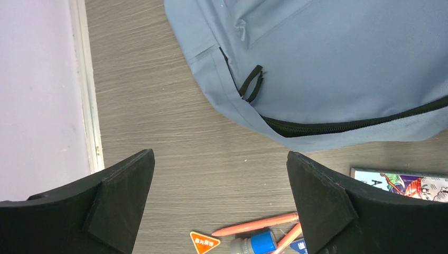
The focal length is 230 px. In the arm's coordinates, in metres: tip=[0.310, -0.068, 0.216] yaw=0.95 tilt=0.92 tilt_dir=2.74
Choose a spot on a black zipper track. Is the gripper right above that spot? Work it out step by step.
Black zipper track: at (291, 129)
Where the gripper would land: (258, 141)
Offset right in the image ≈ 0.048 m
Offset up in the image ≈ 0.017 m
Image right, in the arm's axes = (cos(yaw), sin(yaw)) = (cos(0.95), sin(0.95)) = (0.582, 0.813)
Image up, in the arm's axes = (-sin(yaw), cos(yaw)) = (-0.813, 0.582)
Move = offset right × image right + offset up × image up = 0.048 × (0.582, 0.813) + 0.017 × (-0.813, 0.582) = (0.014, 0.049) m
New position = tip + move = (0.310, -0.068) + (0.014, 0.049) = (0.324, -0.019) m
Distance to move = √(0.014² + 0.049²) = 0.051 m
Lined up (within 0.02 m)? 0.051 ≥ 0.02, so no
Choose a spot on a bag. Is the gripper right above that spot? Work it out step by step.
Bag: at (322, 71)
Where the gripper would land: (258, 141)
Offset right in the image ≈ 0.090 m
Offset up in the image ≈ 0.096 m
Image right, in the arm's axes = (cos(yaw), sin(yaw)) = (cos(0.95), sin(0.95)) = (0.582, 0.813)
Image up, in the arm's axes = (-sin(yaw), cos(yaw)) = (-0.813, 0.582)
Move = offset right × image right + offset up × image up = 0.090 × (0.582, 0.813) + 0.096 × (-0.813, 0.582) = (-0.026, 0.129) m
New position = tip + move = (0.310, -0.068) + (-0.026, 0.129) = (0.284, 0.061) m
Distance to move = √((-0.026)² + 0.129²) = 0.132 m
Lined up (within 0.02 m)? 0.132 ≥ 0.02, so no
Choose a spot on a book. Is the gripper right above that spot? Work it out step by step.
Book: at (422, 186)
Where the gripper would land: (258, 141)
Offset right in the image ≈ 0.199 m
Offset up in the image ≈ -0.052 m
Image right, in the arm's axes = (cos(yaw), sin(yaw)) = (cos(0.95), sin(0.95)) = (0.582, 0.813)
Image up, in the arm's axes = (-sin(yaw), cos(yaw)) = (-0.813, 0.582)
Move = offset right × image right + offset up × image up = 0.199 × (0.582, 0.813) + (-0.052) × (-0.813, 0.582) = (0.158, 0.132) m
New position = tip + move = (0.310, -0.068) + (0.158, 0.132) = (0.468, 0.064) m
Distance to move = √(0.158² + 0.132²) = 0.206 m
Lined up (within 0.02 m)? 0.206 ≥ 0.02, so no
